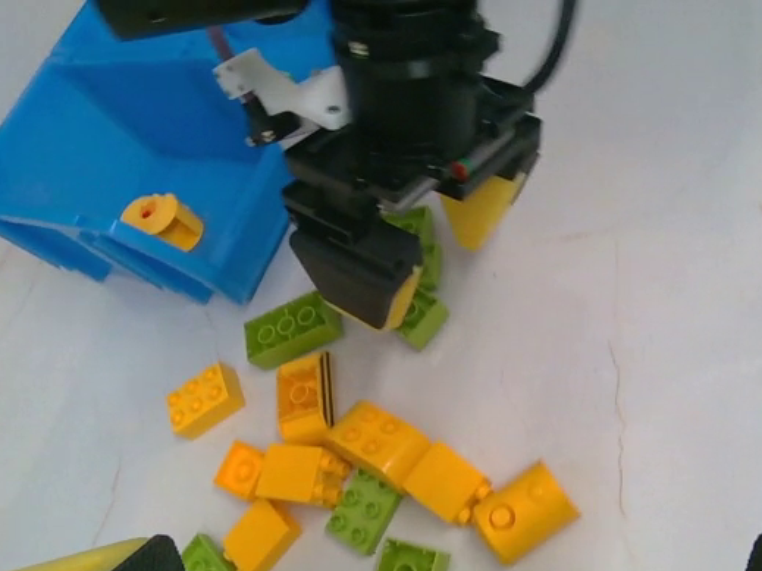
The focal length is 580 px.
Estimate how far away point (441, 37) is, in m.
0.200
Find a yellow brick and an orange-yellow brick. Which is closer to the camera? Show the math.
Yellow brick: at (372, 439), depth ≈ 32.3 cm
Orange-yellow brick: at (209, 397), depth ≈ 39.0 cm
Compare the depths: 32.3 < 39.0
Closer: yellow brick
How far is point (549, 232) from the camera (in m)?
0.375
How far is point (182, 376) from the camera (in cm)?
43.6
